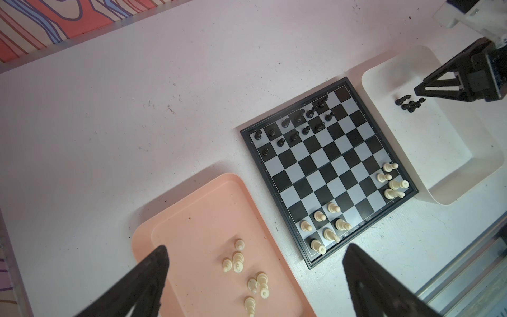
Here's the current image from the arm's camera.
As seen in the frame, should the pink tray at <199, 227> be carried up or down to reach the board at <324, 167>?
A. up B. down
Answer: A. up
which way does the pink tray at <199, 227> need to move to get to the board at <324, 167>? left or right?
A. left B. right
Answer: B. right
